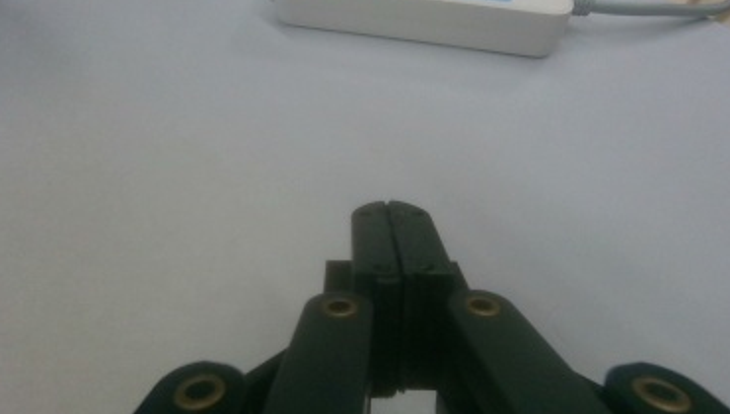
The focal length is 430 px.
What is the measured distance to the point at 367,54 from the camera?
250 mm

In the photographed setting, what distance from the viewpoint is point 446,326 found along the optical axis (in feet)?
0.24

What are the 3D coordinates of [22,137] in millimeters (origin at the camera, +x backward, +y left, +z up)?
(-205, 170, 35)

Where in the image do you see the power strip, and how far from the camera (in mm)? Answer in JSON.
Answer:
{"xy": [425, 6], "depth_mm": 235}

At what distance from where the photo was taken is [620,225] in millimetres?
197

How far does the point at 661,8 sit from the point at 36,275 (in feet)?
1.18

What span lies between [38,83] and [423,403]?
251 millimetres

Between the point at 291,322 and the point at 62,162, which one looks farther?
the point at 62,162

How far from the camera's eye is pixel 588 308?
175 millimetres

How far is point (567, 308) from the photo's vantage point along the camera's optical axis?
174mm

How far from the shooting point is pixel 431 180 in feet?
0.67

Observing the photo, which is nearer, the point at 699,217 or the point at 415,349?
the point at 415,349

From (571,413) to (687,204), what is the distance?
0.20 m

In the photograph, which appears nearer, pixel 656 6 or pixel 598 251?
pixel 598 251

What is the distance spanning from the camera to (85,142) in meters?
0.20

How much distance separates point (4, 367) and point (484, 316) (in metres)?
0.17

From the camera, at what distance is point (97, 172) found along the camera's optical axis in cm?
19.6

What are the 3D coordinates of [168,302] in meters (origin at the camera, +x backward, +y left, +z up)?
(-0.165, 0.077, -0.038)
